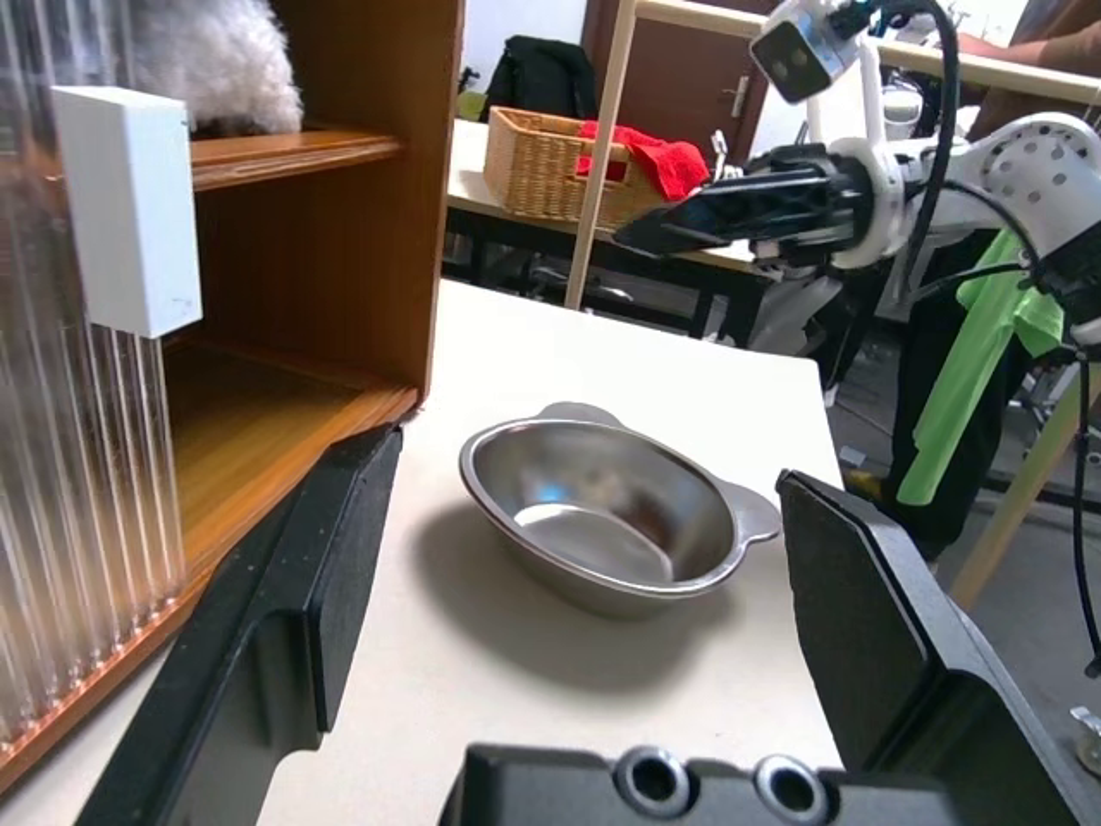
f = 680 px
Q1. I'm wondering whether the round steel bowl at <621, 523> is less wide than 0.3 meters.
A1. Yes.

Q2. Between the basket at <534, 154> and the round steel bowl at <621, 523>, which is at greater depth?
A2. The basket.

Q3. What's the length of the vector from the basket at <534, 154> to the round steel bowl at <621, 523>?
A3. About 102.2 centimeters.

